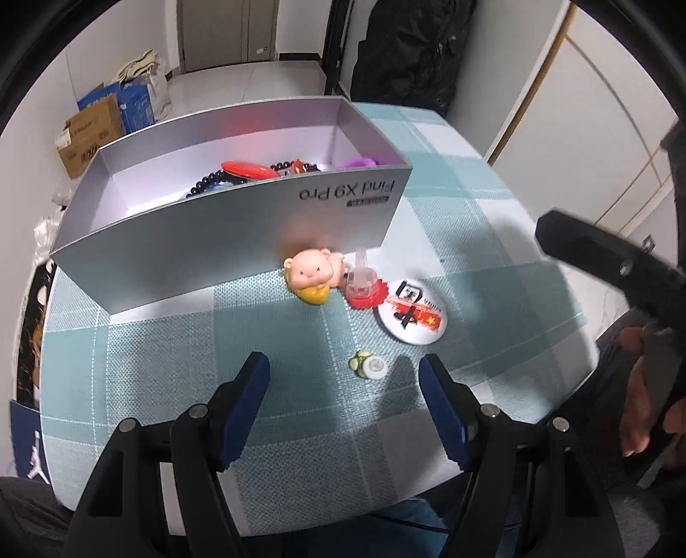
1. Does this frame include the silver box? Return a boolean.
True
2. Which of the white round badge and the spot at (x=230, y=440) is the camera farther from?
The white round badge
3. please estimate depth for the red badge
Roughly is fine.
15 centimetres
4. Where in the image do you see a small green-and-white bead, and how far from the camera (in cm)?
(x=369, y=366), 12 centimetres
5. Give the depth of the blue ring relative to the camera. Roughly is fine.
Not in the image
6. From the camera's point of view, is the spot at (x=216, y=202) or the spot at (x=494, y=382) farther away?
The spot at (x=494, y=382)
